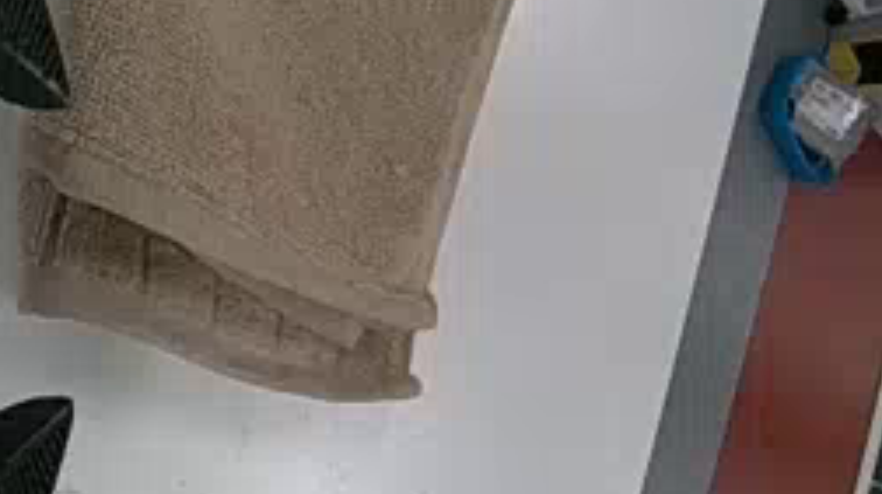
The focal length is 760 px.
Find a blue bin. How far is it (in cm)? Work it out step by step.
Position in the image: (785, 159)
Endpoints: (770, 78), (846, 160)
Size in pixels = √((846 − 770)² + (160 − 78)²) = 112 px
True size ≈ 28.7 cm
Distance from the camera = focal length × true size / size in pixels = 760 × 28.7 / 112 = 194.8 cm
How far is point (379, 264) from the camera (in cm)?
29.9
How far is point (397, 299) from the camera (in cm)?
29.3
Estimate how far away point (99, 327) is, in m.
0.257
